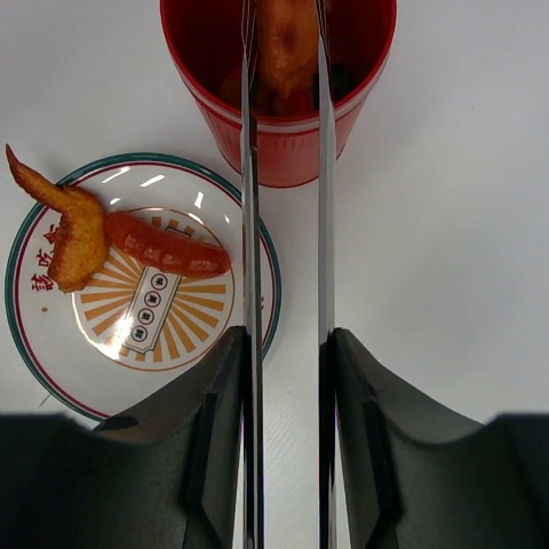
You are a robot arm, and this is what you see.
How far is the patterned plate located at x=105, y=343 from the end effector fingertips? Roughly is fine. -> 9 inches from the fingertips.
Looking down from my wrist, is the red sausage located at x=159, y=248 off to my left? -> Yes
What's the remaining forward stroke to the red sausage located at x=159, y=248? Roughly is fine. -> That'd be 5 inches.
